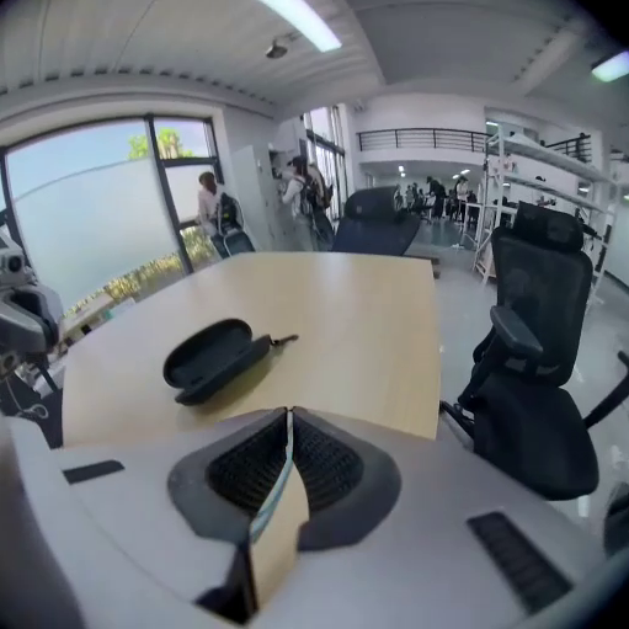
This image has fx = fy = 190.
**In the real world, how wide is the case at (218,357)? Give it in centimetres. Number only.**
16.1

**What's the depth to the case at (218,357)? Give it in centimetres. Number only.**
30.0

